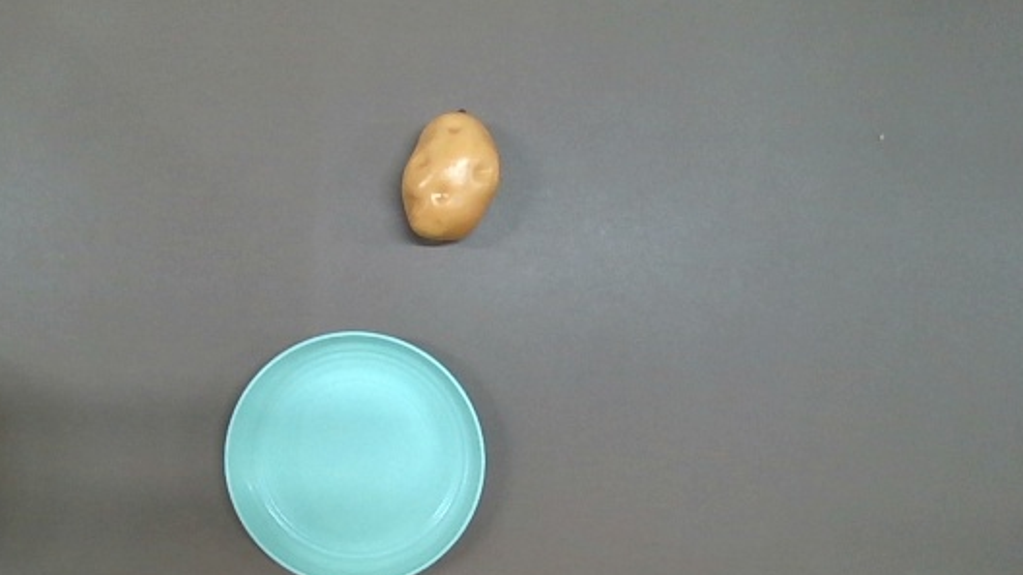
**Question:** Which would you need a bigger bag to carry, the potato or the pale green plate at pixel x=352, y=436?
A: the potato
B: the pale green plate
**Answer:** B

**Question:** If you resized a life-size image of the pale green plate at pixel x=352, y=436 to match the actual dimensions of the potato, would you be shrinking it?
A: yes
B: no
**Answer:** A

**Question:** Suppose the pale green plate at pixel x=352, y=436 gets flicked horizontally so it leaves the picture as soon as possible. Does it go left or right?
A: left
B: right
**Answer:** A

